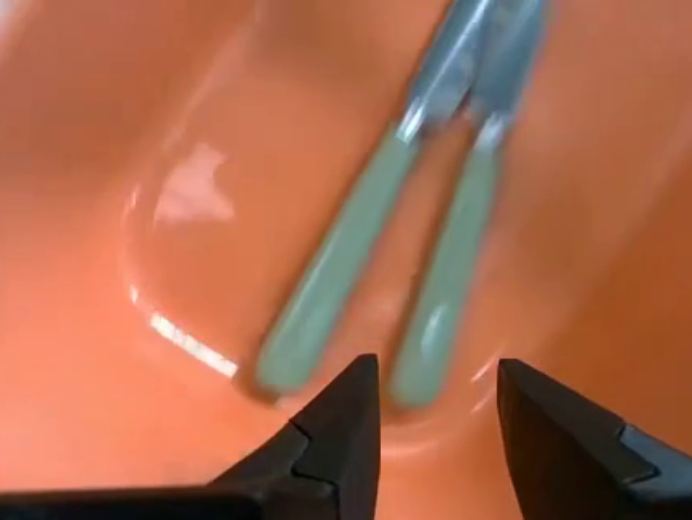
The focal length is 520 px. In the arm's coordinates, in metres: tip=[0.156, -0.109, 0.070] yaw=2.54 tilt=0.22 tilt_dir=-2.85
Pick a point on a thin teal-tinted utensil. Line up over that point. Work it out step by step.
Thin teal-tinted utensil: at (525, 29)
Going straight down, the gripper lands at: (399, 294)
Gap right in the image ≈ 0.043 m
Gap up in the image ≈ 0.091 m
Image right, in the arm's axes = (cos(yaw), sin(yaw)) = (cos(2.54), sin(2.54)) = (-0.824, 0.566)
Image up, in the arm's axes = (-sin(yaw), cos(yaw)) = (-0.566, -0.824)
Move = gap right · image right + gap up · image up = 0.043 · (-0.824, 0.566) + 0.091 · (-0.566, -0.824) = (-0.087, -0.051) m
Goal = tip + move = (0.156, -0.109) + (-0.087, -0.051) = (0.069, -0.160) m
Distance to move = √((-0.087)² + (-0.051)²) = 0.101 m
Already lined up (within 0.02 m)? 0.101 ≥ 0.02, so no
